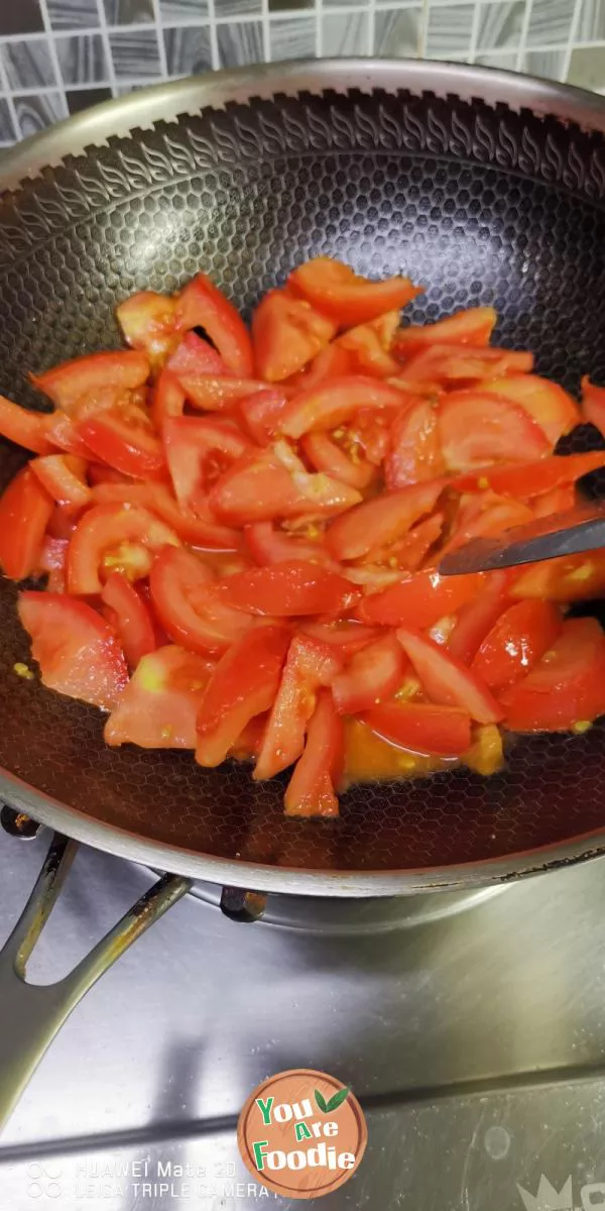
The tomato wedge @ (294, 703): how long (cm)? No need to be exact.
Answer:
Around 6 cm
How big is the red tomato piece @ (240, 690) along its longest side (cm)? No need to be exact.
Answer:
Around 6 cm
